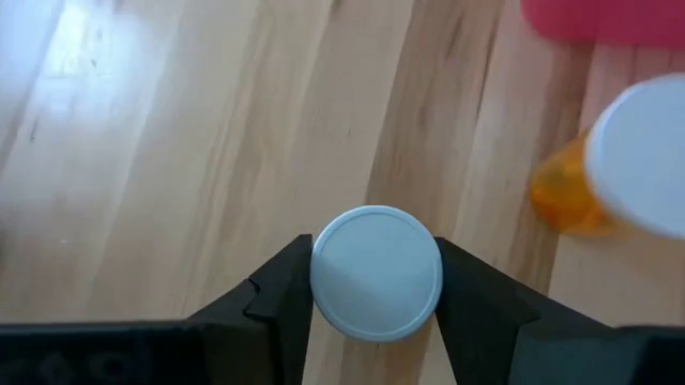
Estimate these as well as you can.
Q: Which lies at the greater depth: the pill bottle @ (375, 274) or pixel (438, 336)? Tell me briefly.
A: Pixel (438, 336), by depth.
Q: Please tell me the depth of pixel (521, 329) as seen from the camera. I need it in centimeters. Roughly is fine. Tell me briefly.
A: Pixel (521, 329) sits about 6 centimeters away.
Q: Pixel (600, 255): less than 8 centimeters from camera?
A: no
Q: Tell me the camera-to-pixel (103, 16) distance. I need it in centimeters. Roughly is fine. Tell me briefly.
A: 22 centimeters or so.
